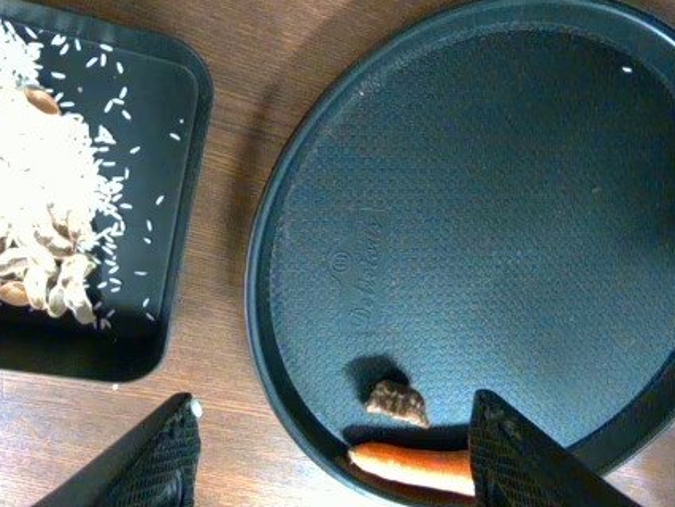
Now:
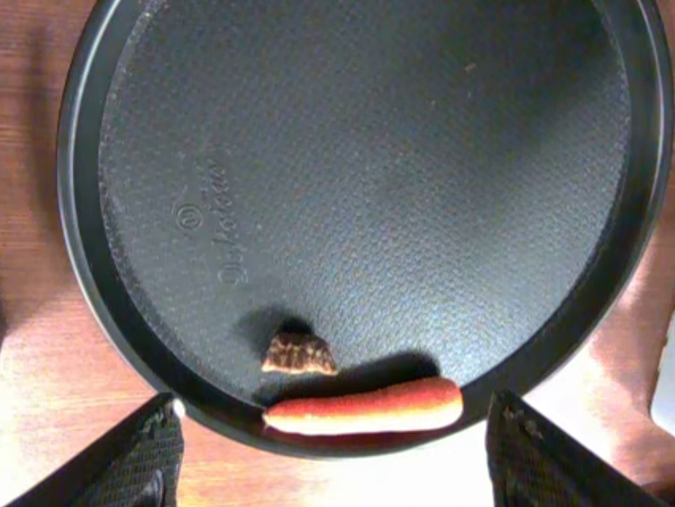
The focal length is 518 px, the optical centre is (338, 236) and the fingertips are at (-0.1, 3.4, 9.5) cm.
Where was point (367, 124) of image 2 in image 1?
[503, 218]
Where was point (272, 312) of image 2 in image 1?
[381, 359]
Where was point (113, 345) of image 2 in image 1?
[252, 357]
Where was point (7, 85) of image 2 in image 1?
[235, 122]
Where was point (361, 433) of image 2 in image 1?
[432, 488]
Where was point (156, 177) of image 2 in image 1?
[325, 222]
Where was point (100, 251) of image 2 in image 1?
[263, 273]
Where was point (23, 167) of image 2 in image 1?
[221, 190]
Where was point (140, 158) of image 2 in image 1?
[318, 204]
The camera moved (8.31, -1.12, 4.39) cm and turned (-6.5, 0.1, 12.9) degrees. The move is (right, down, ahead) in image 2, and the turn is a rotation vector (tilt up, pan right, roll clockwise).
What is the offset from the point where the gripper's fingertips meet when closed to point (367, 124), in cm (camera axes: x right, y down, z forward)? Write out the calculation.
In image 1: (503, 218)
Lens distortion: small
Without the rotation = (503, 218) rotated by (6.5, -0.1, -12.9) degrees = (489, 122)
Shift in x = 489 - 367 = 122 px
Pixels from centre = 489 - 338 = 151 px
Depth = (focal length * move right - pixels from centre * move ahead) / shift = (518 * 8.31 - 151 * 4.39) / 122 = (4304.58 - 662.89) / 122 = 3641.69 / 122 = 29.8 cm
Right of the camera = (x - centre x) * depth / focal length = (367 - 338) * 29.8 / 518 = 1.7 cm
Down from the camera = (y - centre y) * depth / focal length = (124 - 236) * 29.8 / 518 = -6.4 cm
Offset = (right, down, depth) - fingertips = (1.7, -6.4, 29.8) - (-0.1, 3.4, 9.5) = (1.8, -9.8, 20.3) cm
Would closing now pinch that exact spot? no
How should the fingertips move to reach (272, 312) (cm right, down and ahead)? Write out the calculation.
In image 1: (381, 359)
Lens distortion: small
Without the rotation = (381, 359) rotated by (6.5, -0.1, -12.9) degrees = (399, 287)
Shift in x = 399 - 272 = 127 px
Pixels from centre = 399 - 338 = 61 px
Depth = (focal length * move right - pixels from centre * move ahead) / shift = (518 * 8.31 - 61 * 4.39) / 127 = (4304.58 - 267.79) / 127 = 4036.79 / 127 = 31.8 cm
Right of the camera = (x - centre x) * depth / focal length = (272 - 338) * 31.8 / 518 = -4.1 cm
Down from the camera = (y - centre y) * depth / focal length = (312 - 236) * 31.8 / 518 = 4.7 cm
Offset = (right, down, depth) - fingertips = (-4.1, 4.7, 31.8) - (-0.1, 3.4, 9.5) = (-4.0, 1.3, 22.3) cm
Would closing now pinch that exact spot? no
